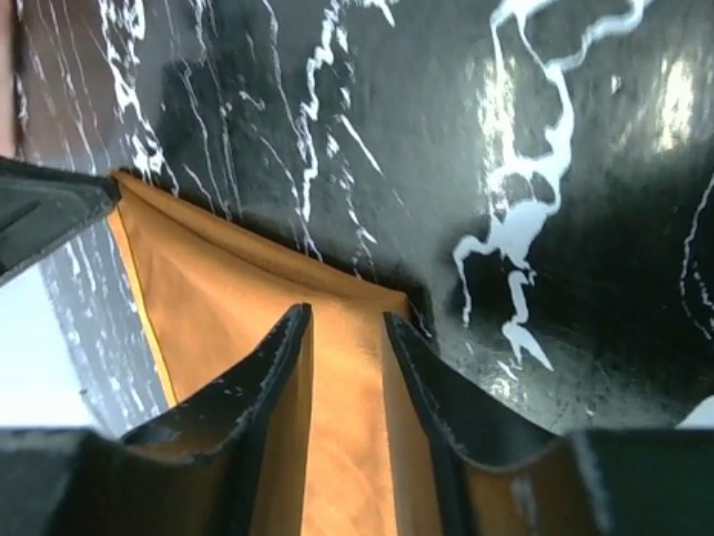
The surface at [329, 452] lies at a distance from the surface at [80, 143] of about 26 centimeters.
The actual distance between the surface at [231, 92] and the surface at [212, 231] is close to 7 centimeters.
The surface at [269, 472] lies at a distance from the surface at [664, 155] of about 8 centimeters.
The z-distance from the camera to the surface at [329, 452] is 22 centimeters.
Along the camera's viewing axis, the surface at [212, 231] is 24 centimeters out.
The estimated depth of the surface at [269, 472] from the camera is 9 centimeters.
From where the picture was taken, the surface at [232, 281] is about 23 centimeters away.
